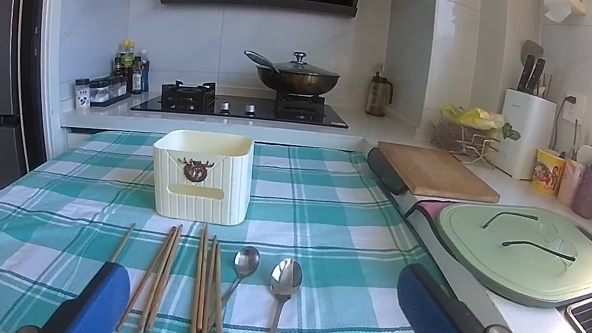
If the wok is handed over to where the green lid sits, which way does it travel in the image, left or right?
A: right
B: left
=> A: right
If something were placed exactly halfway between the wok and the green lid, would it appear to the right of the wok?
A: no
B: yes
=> B: yes
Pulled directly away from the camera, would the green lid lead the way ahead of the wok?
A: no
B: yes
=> A: no
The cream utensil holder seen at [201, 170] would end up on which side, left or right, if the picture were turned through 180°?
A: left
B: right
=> B: right
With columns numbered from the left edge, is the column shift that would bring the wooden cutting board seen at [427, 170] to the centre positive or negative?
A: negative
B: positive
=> A: negative
